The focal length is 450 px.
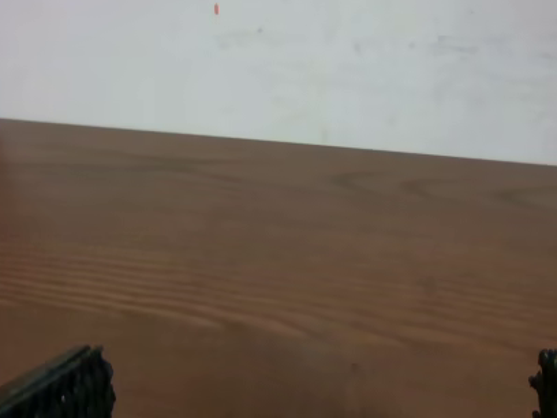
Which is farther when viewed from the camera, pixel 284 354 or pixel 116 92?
pixel 116 92

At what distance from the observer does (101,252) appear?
40.9 centimetres

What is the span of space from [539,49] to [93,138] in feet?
1.923

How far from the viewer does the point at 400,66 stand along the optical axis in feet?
1.788

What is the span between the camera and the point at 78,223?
1.480ft

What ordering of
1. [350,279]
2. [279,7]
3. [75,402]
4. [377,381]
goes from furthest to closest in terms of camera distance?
[279,7]
[350,279]
[377,381]
[75,402]

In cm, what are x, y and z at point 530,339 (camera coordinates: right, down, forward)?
(18.8, 9.7, 30.9)

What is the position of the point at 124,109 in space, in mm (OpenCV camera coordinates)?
(-210, -137, 645)

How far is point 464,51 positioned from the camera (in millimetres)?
522

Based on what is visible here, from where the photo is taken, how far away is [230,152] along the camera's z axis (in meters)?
0.595

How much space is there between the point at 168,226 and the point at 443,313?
0.876ft

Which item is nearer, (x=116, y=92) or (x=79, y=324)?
(x=79, y=324)

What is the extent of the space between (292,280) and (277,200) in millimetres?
136

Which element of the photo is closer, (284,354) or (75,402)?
(75,402)

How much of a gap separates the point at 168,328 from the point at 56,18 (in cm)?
46.7

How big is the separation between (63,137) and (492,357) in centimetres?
58.9

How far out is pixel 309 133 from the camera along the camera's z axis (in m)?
0.612

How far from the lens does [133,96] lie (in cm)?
63.2

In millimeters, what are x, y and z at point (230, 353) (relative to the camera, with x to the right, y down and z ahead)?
(-32, 99, 308)

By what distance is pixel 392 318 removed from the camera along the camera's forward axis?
13.01 inches

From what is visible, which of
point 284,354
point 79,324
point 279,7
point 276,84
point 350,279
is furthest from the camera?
point 276,84

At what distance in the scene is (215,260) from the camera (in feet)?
1.301

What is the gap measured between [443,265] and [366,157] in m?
0.234
